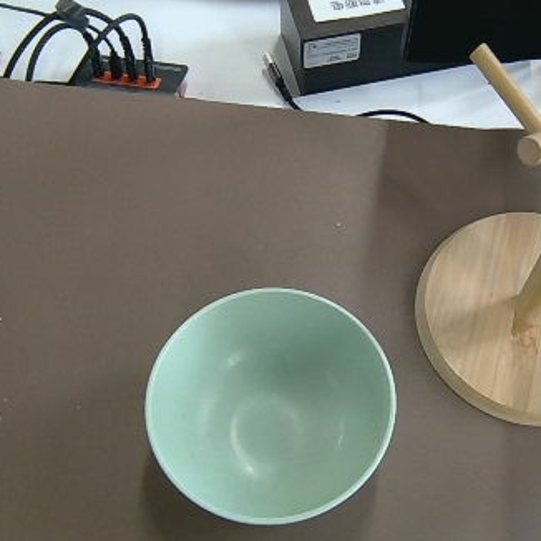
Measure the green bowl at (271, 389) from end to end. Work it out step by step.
True size ≈ 13.3 cm
Edge pixels: (146, 406), (395, 406)
Apparent size = 395 − 146 = 249 px
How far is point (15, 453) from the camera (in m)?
0.450
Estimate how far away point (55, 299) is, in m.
0.493
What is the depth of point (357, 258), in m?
0.517
